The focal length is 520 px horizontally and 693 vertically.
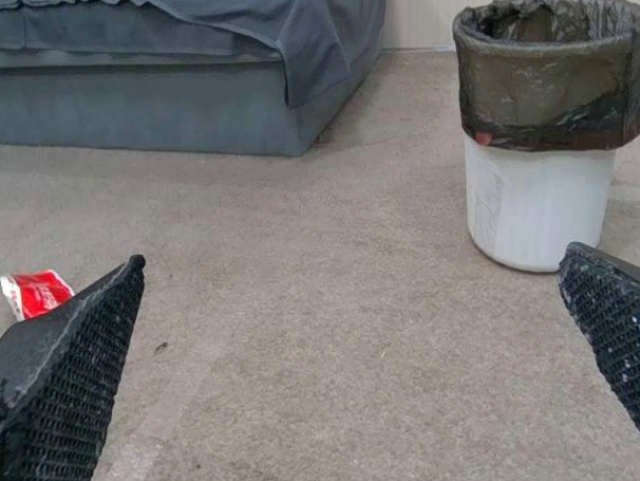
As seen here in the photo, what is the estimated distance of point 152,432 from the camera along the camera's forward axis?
1.782ft

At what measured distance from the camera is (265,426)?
1.776 feet

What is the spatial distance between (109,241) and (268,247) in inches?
11.33

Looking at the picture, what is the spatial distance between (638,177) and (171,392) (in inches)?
32.97

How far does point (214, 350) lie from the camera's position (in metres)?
0.644

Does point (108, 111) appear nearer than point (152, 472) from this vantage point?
No

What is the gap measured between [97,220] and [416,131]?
2.279 ft

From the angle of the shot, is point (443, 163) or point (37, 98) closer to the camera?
point (443, 163)

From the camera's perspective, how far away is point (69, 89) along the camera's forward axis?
4.231 feet

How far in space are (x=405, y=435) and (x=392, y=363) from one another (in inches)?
3.87

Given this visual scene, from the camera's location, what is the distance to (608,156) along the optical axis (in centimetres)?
68.6

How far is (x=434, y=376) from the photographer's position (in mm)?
580

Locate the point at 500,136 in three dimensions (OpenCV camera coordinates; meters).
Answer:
(0.234, -0.101, 0.672)

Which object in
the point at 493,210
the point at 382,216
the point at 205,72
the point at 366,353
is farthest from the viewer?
the point at 205,72

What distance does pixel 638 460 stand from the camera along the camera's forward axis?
47.3 cm

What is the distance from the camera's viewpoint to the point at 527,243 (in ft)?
2.367

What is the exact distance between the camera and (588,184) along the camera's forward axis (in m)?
0.697

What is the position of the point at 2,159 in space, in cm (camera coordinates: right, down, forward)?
(-80.5, -15.5, 128.7)

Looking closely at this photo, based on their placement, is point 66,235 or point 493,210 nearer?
point 493,210

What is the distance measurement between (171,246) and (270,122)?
363 mm

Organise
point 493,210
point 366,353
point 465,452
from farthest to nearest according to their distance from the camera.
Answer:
point 493,210 > point 366,353 > point 465,452

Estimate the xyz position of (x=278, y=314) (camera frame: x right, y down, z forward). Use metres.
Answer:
(-0.057, 0.076, 0.708)

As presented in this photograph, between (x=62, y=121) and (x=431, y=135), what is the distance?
3.110 feet
